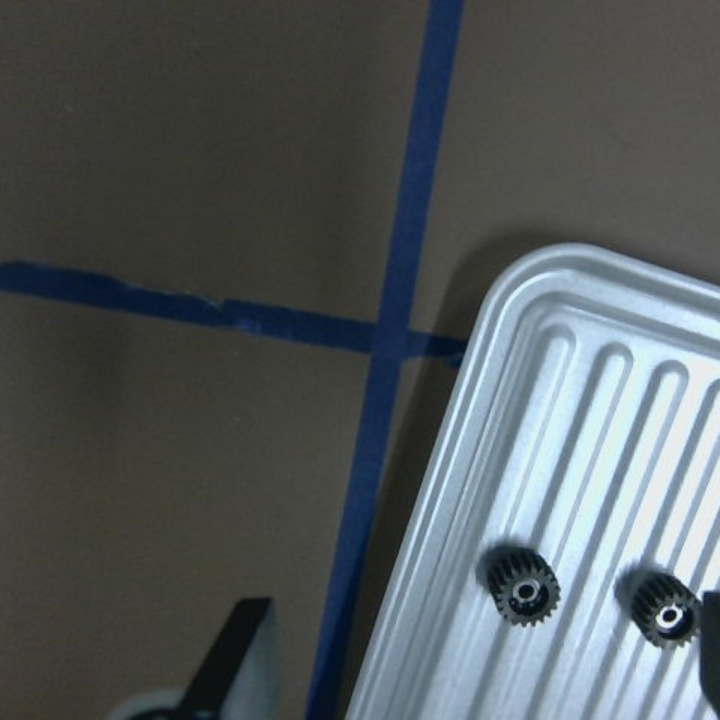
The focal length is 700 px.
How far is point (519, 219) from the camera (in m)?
0.218
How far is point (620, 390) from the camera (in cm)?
22.9
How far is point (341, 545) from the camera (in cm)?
23.0
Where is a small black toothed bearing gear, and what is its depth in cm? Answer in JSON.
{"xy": [524, 585], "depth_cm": 23.3}
